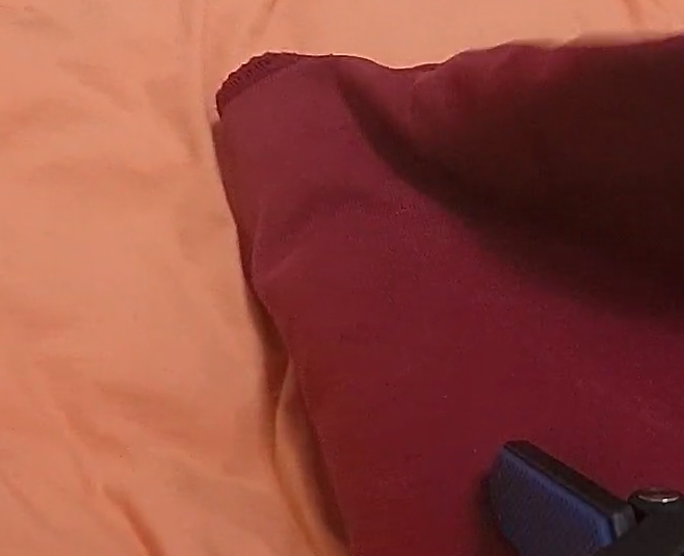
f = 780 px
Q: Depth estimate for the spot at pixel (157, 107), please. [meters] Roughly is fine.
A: Its depth is about 0.32 meters.
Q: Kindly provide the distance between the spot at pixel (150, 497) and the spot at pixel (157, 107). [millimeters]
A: It's about 176 millimeters.
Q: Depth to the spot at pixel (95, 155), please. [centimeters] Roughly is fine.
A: The camera is 29 centimeters from the spot at pixel (95, 155).
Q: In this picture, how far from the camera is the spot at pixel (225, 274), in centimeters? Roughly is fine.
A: It's about 27 centimeters away.
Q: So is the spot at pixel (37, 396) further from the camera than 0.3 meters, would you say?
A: nope
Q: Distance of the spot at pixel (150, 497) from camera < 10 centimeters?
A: nope
